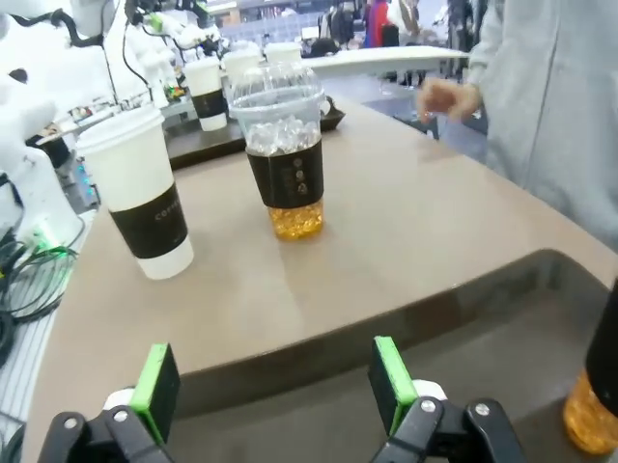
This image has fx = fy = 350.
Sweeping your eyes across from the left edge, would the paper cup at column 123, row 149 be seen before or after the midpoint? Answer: before
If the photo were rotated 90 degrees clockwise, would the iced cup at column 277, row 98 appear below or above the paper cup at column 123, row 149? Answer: below
